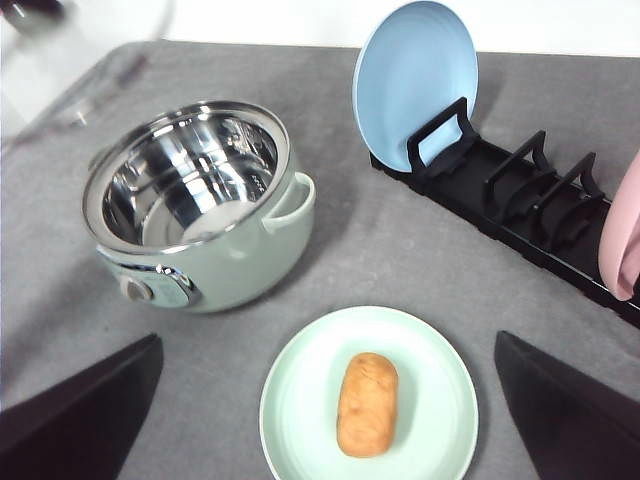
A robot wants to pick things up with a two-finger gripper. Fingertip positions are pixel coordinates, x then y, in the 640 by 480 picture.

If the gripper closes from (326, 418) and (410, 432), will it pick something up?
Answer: Yes

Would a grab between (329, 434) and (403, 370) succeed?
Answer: Yes

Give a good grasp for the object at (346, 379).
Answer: [[331, 401], [410, 412]]

